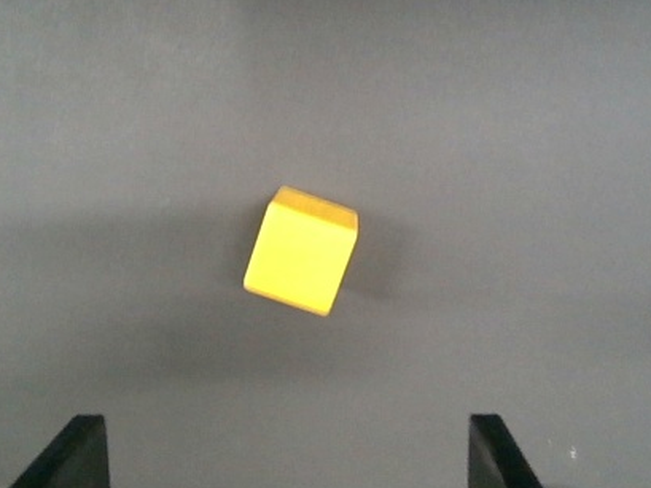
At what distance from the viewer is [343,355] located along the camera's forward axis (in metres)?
0.395

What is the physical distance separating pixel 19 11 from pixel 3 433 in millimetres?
277

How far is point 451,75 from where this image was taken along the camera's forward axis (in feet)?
1.147

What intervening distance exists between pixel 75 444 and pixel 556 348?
1.061 ft

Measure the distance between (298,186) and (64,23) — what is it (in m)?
0.167

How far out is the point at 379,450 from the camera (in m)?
0.411

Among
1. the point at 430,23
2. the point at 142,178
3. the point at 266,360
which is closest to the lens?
the point at 430,23

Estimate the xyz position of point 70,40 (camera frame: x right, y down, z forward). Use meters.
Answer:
(-0.149, -0.119, 0.352)

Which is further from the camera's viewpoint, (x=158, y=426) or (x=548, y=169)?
(x=158, y=426)

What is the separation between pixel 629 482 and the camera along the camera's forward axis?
0.411 meters

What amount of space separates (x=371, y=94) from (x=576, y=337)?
197 millimetres

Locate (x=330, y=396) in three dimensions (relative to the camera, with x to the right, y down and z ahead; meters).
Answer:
(0.003, 0.099, 0.403)

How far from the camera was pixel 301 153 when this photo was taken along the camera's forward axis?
1.193 ft

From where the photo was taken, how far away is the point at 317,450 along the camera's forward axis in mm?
413

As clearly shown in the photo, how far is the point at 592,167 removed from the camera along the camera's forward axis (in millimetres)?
360

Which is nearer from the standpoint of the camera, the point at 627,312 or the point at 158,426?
the point at 627,312

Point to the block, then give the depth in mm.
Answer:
(301, 253), 330 mm

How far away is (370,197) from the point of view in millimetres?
369
